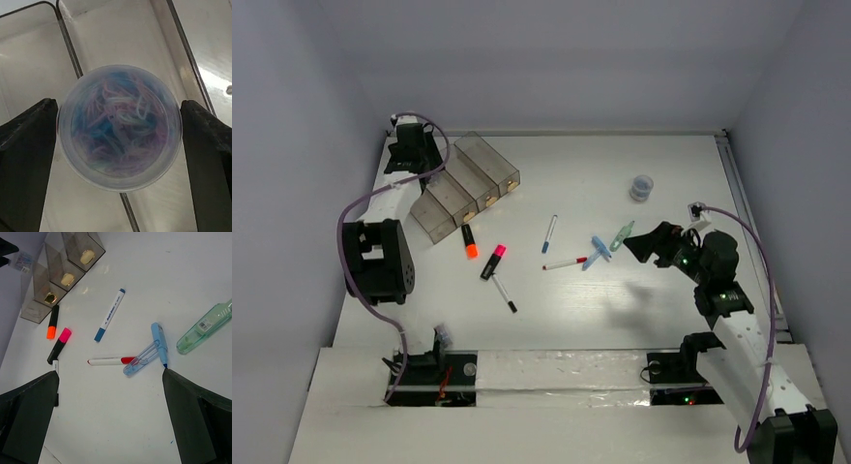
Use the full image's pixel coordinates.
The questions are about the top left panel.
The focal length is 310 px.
What gripper opening do I need for the round grey-blue roll near 119,126? -> about 5.7 centimeters
